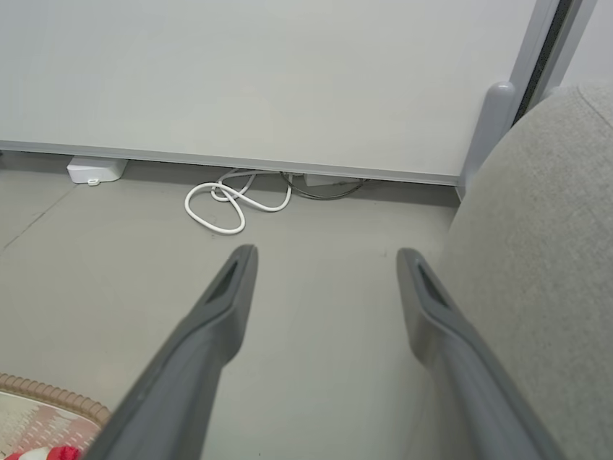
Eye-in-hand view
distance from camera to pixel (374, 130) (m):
0.573
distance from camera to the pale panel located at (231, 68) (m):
0.542
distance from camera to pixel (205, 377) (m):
0.073
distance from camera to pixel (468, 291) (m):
0.262
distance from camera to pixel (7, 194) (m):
0.691
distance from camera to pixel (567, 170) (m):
0.185
